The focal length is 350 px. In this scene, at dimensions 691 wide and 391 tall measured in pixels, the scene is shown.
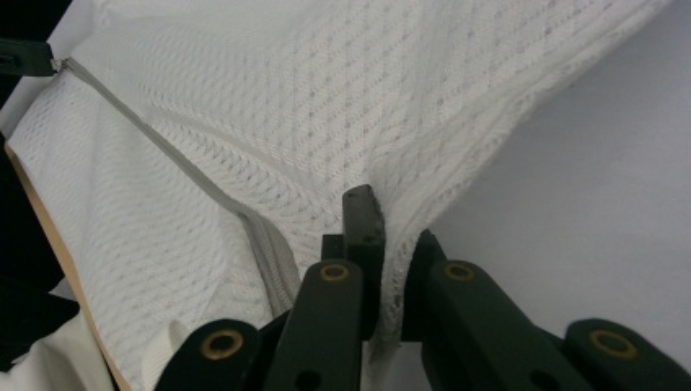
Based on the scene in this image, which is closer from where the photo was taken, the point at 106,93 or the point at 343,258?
the point at 343,258

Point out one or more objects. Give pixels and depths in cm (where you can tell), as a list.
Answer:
- mesh (326,98)
- zipper (163,147): 21.0 cm

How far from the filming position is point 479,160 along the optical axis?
0.087m

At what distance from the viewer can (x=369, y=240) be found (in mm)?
81

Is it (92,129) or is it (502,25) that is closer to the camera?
(502,25)

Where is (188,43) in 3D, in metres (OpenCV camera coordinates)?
(-0.100, -0.098, 0.225)

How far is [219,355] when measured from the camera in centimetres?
5.2

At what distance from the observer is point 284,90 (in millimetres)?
170

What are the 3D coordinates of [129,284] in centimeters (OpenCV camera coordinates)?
(-10.7, 4.4, 17.6)

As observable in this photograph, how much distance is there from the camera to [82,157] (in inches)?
9.70

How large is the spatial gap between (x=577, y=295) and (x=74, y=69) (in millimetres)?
374

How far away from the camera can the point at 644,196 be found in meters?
0.104

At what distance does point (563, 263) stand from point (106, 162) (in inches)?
10.07

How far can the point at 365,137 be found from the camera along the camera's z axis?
13.2cm

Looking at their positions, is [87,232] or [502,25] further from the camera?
[87,232]

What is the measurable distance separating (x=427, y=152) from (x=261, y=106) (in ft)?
0.348

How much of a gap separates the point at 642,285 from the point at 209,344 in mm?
114

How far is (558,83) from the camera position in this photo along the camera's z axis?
9.0 centimetres
